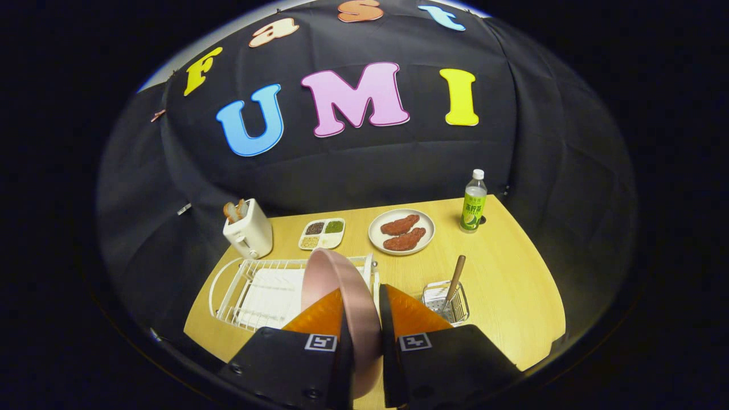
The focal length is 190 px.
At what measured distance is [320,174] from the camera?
2.239 feet

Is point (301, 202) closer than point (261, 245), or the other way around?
point (261, 245)

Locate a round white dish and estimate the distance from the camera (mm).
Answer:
[401,232], 534 mm

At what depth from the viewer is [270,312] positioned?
0.36 meters

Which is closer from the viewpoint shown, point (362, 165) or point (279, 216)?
point (362, 165)

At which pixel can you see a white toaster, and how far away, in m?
(249, 230), 0.484 m

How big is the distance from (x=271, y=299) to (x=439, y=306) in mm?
420

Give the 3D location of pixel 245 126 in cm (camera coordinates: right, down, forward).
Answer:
(-47.6, -38.4, 52.6)

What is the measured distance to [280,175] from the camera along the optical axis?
674mm

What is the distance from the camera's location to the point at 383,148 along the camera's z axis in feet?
2.07

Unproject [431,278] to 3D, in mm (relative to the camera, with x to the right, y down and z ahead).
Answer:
(150, 179, 396)

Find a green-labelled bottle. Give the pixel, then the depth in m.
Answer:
(474, 201), 0.429 m

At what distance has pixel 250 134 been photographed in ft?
1.81

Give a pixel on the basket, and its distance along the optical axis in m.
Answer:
[442, 295], 0.333 m

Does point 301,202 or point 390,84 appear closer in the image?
point 390,84

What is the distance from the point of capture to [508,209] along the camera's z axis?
797mm

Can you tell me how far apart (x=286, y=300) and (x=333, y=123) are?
2.104 ft

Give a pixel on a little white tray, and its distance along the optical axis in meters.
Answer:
(322, 234), 0.591 meters

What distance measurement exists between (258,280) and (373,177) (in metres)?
0.58

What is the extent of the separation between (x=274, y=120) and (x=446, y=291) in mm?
789

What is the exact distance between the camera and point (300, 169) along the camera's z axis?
0.67m

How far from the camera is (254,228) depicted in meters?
0.50

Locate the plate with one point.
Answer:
(336, 285)
